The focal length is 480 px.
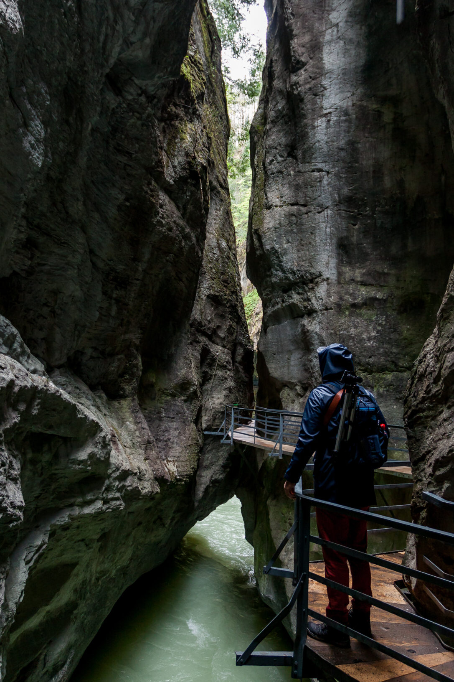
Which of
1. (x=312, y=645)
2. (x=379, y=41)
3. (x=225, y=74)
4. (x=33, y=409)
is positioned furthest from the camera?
(x=225, y=74)

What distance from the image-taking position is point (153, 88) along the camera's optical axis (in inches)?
225

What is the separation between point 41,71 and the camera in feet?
12.7

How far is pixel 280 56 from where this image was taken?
35.8 feet

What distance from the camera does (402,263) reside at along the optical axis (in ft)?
29.8

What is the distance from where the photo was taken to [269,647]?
822 centimetres

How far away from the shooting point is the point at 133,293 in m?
6.47

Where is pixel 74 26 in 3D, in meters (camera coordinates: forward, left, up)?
(4.11, 1.34, 2.77)

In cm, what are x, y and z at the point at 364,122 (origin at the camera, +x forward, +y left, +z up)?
(942, -272, 434)

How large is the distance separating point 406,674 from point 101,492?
11.3ft

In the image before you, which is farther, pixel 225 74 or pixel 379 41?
pixel 225 74

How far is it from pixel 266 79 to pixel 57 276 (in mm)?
9285

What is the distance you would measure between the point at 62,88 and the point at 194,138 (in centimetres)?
388

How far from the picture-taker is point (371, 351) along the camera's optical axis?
29.1ft

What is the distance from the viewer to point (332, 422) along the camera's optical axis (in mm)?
2950

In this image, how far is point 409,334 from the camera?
8788 mm

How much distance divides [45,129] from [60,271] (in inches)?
56.5

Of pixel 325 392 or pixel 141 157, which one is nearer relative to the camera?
pixel 325 392

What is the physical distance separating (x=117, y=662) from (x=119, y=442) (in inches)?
146

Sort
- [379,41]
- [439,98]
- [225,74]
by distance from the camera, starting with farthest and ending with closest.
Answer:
[225,74]
[379,41]
[439,98]

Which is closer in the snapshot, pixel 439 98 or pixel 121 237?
pixel 439 98

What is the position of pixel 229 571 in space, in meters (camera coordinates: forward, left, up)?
(11.48, -0.05, -5.35)

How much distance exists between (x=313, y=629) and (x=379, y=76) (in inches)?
383
